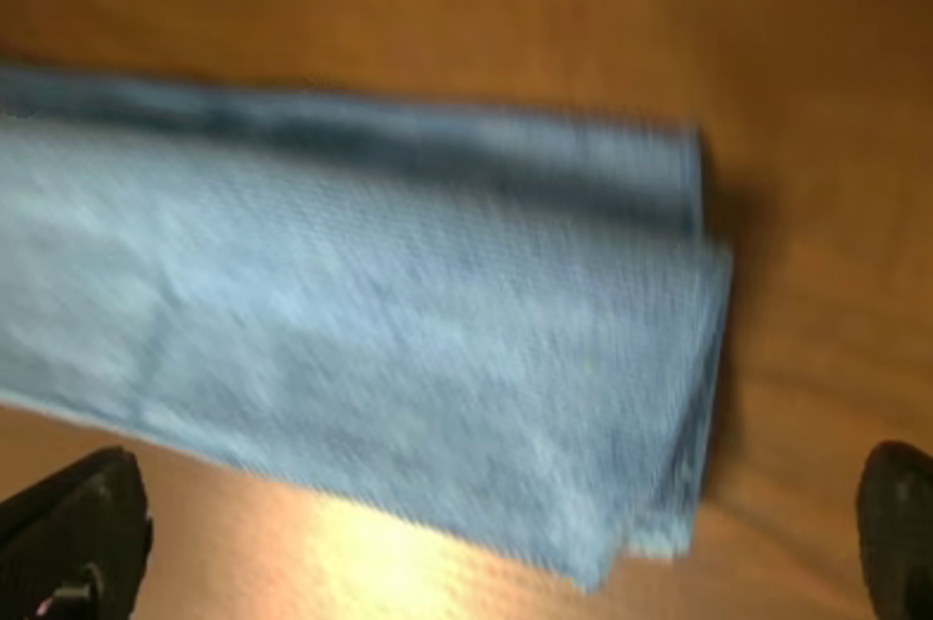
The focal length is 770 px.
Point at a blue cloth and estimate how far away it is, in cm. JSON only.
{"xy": [372, 296], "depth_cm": 19.9}
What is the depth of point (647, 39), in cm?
20.4
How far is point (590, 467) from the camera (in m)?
0.184
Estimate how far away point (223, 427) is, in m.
0.220
